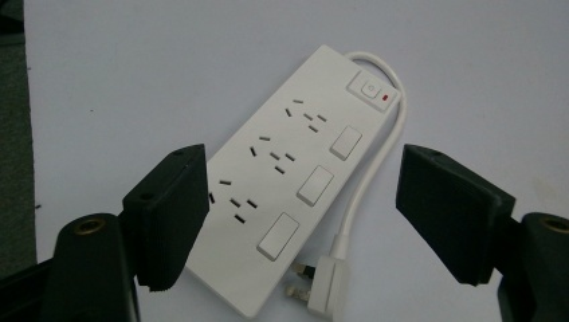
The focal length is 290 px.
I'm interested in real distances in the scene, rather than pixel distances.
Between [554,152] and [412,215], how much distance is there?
0.28 meters

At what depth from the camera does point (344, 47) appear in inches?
11.61

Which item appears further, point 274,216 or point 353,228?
point 353,228

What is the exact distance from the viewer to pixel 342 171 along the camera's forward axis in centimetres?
21.1

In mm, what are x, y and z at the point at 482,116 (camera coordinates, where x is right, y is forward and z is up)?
(194, 281, 43)

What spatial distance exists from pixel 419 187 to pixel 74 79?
0.27 m

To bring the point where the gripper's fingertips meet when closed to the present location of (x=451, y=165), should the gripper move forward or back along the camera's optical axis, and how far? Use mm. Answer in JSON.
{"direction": "back", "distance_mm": 25}

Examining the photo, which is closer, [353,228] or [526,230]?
[526,230]

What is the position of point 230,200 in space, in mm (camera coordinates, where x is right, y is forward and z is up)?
(-35, 191, -26)

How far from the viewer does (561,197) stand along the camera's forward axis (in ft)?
0.83

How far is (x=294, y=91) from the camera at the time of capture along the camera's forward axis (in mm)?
234

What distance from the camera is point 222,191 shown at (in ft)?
0.63

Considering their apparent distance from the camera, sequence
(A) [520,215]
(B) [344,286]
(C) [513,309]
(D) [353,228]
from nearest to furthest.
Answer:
(C) [513,309] → (B) [344,286] → (D) [353,228] → (A) [520,215]

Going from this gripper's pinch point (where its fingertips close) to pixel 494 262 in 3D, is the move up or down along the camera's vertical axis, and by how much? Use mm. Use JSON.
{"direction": "down", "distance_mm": 20}

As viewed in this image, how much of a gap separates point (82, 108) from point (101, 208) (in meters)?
0.09

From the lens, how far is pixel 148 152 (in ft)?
0.73

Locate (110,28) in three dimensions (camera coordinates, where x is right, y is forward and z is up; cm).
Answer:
(-15.9, 26.6, 12.2)

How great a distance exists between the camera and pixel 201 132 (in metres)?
0.23

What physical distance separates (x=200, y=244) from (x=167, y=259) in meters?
0.11

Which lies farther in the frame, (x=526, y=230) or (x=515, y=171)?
(x=515, y=171)

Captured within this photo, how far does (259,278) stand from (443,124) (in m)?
0.22

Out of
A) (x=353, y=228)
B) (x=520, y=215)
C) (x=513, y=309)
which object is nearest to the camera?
(x=513, y=309)

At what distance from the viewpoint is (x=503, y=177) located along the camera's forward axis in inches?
10.00

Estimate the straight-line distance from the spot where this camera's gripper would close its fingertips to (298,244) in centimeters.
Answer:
8.6

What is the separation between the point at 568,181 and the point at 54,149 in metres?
0.43

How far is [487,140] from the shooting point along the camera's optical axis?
269 mm

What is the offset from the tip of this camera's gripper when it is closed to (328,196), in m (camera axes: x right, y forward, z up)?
(0.020, 0.089, -0.018)
